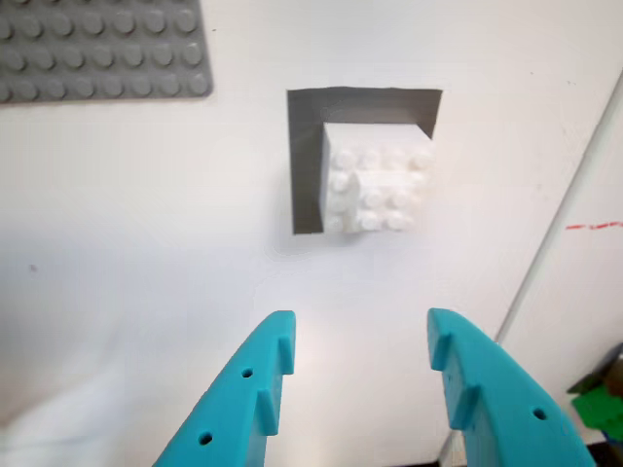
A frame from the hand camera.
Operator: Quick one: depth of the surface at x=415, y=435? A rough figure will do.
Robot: Approx. 24 cm
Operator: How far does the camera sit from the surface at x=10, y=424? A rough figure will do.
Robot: Approx. 19 cm
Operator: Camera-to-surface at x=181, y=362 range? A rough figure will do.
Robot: Approx. 17 cm
